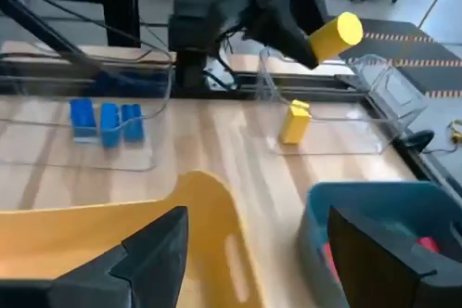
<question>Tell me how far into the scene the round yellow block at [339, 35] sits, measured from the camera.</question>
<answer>roughly 26.2 cm</answer>
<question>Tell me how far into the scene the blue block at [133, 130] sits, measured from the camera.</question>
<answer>roughly 45.8 cm</answer>
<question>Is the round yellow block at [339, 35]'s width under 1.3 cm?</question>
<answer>no</answer>
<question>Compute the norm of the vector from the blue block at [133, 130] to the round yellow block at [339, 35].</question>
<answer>roughly 31.5 cm</answer>
